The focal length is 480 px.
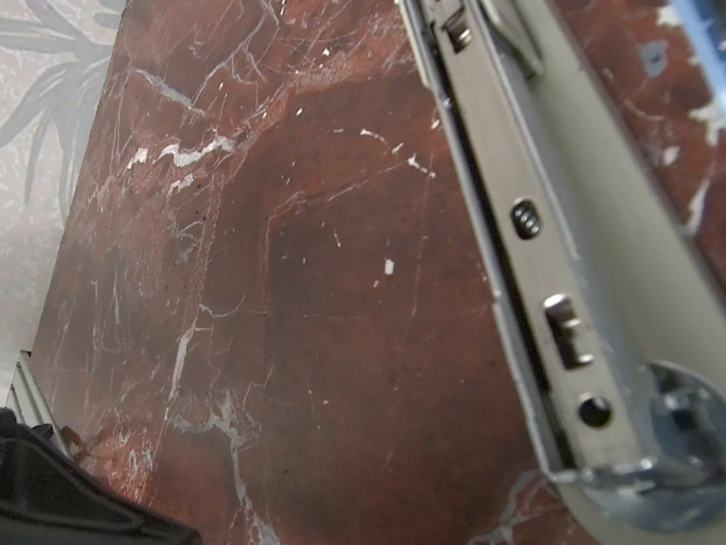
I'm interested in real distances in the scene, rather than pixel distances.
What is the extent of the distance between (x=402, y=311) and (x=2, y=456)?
123mm

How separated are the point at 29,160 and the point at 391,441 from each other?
2.016 feet

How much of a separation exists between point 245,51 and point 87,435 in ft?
0.895

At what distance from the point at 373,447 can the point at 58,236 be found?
0.600 metres

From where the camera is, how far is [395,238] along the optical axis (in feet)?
0.558

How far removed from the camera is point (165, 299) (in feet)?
0.923

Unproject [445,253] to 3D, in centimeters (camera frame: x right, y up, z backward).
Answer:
(2.2, 0.5, -15.6)

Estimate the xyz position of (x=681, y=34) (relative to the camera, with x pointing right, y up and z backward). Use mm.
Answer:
(66, 49, -133)

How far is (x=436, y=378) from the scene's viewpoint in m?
0.147

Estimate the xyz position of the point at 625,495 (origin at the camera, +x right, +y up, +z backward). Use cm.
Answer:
(4.6, -3.9, -10.4)

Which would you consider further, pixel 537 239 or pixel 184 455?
pixel 184 455

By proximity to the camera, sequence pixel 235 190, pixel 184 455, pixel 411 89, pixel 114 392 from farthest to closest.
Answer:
pixel 114 392, pixel 235 190, pixel 184 455, pixel 411 89

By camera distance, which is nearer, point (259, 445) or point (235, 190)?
point (259, 445)

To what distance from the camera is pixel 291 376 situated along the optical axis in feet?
0.613

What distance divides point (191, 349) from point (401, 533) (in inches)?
5.84

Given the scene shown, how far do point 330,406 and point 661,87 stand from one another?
0.117 m

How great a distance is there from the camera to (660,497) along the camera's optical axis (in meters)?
0.100

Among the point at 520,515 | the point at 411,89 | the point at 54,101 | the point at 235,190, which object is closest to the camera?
the point at 520,515

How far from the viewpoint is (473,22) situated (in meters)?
0.137

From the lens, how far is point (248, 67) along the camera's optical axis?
275 mm

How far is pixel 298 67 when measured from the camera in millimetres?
239

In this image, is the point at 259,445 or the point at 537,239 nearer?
the point at 537,239

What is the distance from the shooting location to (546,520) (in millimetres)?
120
